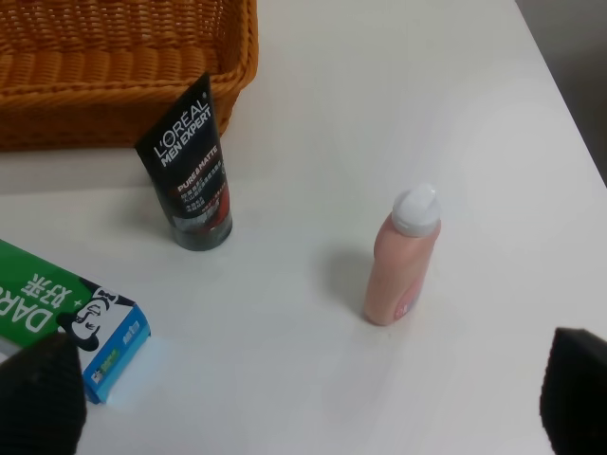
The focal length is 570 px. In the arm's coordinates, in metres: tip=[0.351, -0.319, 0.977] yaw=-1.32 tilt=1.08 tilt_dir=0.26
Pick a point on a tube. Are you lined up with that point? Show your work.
Tube: at (190, 166)
Going straight down, the gripper lands: below the picture
Gap right in the picture ≈ -0.080 m
Gap up in the picture ≈ 0.224 m
Picture right, in the arm's axes = (cos(yaw), sin(yaw)) = (cos(-1.32), sin(-1.32)) = (0.248, -0.969)
Picture up, in the arm's axes = (-sin(yaw), cos(yaw)) = (0.969, 0.248)
Move = gap right × picture right + gap up × picture up = -0.080 × (0.248, -0.969) + 0.224 × (0.969, 0.248) = (0.197, 0.133) m
Target = tip + move = (0.351, -0.319) + (0.197, 0.133) = (0.548, -0.186) m
Distance to move = √(0.197² + 0.133²) = 0.238 m
Lined up (within 0.02 m)? 0.238 ≥ 0.02, so no
